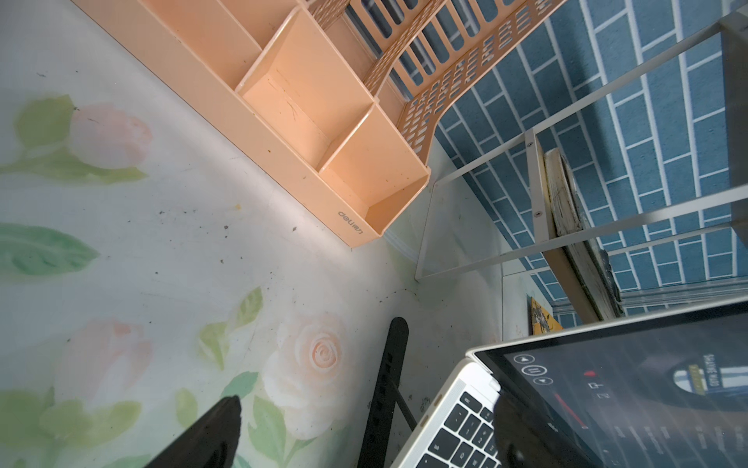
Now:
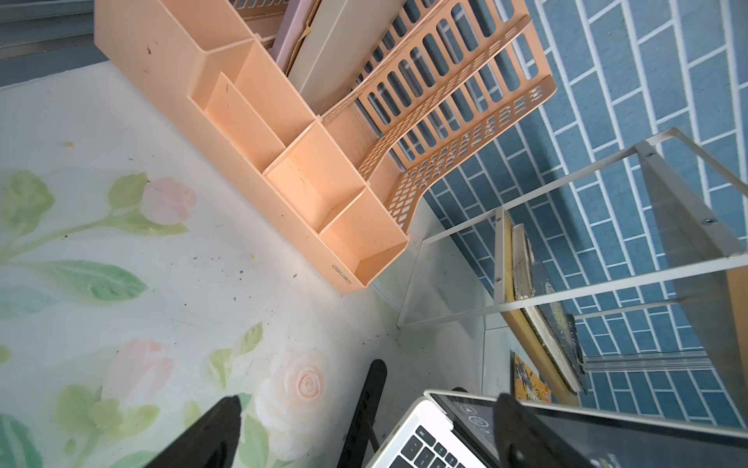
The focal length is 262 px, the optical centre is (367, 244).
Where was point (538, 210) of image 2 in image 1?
[566, 135]
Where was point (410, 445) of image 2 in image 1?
[454, 415]
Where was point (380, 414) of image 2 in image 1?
[404, 376]
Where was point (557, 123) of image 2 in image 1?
[600, 15]
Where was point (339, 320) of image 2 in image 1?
[352, 277]
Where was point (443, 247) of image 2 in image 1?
[457, 188]
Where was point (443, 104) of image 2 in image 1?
[457, 2]
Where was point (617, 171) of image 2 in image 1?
[669, 73]
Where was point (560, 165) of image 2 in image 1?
[598, 74]
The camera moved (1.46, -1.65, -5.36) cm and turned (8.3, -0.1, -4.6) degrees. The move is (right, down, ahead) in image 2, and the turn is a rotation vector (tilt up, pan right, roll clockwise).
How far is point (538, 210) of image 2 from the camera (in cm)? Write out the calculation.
Same point in image 1: (566, 135)
Lens distortion: small
Corrected for the turn = (566, 135) rotated by (-8.3, 0.1, 4.6) degrees = (564, 192)
Shift in x = 564 - 538 = 26 px
Pixels from centre = 564 - 367 = 197 px
Depth = (focal length * move right - pixels from centre * move ahead) / shift = (262 * 1.46 - 197 * (-5.36)) / 26 = (382.52 - (-1055.92)) / 26 = 1438.44 / 26 = 55.3 cm
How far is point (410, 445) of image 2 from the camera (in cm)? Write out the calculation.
Same point in image 1: (454, 415)
Lens distortion: small, but non-square pixels can throw off triangulation
Estimated depth ~ 21.5 cm
